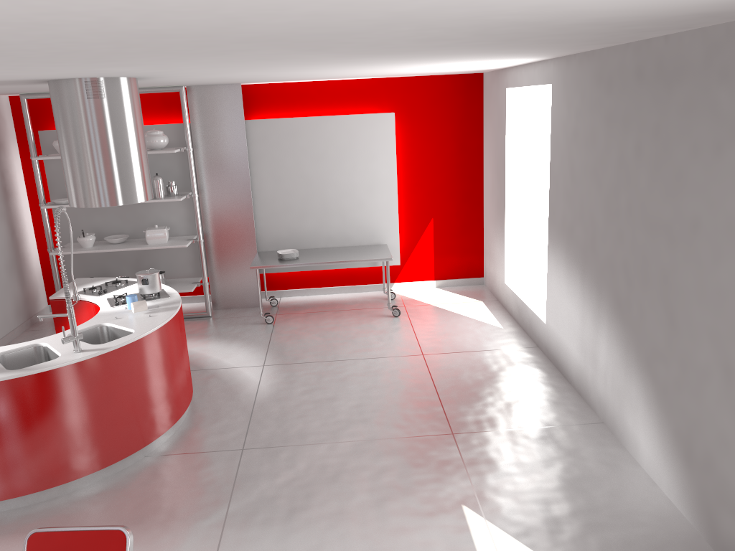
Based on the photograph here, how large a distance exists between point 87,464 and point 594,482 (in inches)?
126

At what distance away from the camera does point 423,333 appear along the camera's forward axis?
6.56m

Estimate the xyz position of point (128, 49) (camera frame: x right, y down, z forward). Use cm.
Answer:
(-105, -99, 279)

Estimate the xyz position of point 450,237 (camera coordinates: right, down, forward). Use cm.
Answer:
(104, -47, 801)

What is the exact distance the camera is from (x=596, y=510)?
366cm

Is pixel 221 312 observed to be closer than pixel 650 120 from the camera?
No

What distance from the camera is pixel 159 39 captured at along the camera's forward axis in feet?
8.04

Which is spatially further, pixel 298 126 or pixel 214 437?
pixel 298 126

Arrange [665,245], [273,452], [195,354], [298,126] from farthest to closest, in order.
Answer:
[298,126] → [195,354] → [273,452] → [665,245]

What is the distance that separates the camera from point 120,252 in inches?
296

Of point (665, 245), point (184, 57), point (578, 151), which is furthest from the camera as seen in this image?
point (578, 151)

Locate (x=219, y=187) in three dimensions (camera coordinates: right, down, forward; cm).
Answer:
(-170, -101, 732)

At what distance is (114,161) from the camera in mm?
4838

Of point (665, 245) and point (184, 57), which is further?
point (665, 245)

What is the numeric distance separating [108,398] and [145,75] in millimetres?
2368

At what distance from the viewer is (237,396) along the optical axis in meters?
5.34

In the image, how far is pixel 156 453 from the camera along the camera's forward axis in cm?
452

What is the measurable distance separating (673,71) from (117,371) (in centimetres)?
377

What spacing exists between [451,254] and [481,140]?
1.44 m

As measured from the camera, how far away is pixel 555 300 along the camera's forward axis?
5503 millimetres

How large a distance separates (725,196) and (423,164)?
4.94 m

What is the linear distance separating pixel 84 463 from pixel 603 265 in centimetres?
371

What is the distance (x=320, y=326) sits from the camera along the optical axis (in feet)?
22.8
